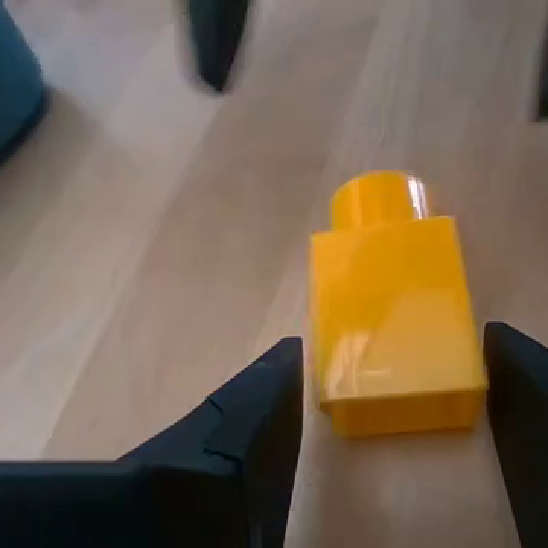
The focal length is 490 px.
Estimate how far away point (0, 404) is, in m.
0.139
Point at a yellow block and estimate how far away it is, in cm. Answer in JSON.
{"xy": [399, 378], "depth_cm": 9.2}
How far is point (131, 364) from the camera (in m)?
0.137
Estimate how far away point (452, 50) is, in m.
0.170
